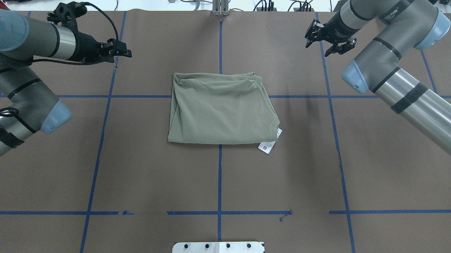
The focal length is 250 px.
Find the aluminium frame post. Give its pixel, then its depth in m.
(220, 7), 0.991 m
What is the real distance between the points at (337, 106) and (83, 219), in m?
0.915
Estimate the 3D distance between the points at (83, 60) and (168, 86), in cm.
32.9
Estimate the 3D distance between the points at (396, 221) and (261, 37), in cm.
78.9
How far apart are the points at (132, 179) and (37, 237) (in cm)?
30.5
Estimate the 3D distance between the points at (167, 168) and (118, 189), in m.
0.163
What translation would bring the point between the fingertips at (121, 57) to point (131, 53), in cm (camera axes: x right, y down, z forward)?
3.9, -0.2, -2.7
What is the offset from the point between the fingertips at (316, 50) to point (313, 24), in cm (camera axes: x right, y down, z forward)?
-4.6, -4.2, -10.3
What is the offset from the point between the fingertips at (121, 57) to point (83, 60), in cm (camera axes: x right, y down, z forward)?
-3.6, 4.6, -13.7
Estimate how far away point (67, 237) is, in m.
0.728
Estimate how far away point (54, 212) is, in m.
0.751
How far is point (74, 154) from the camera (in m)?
0.820
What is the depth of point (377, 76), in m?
0.542
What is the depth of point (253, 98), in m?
0.883
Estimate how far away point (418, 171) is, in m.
0.813
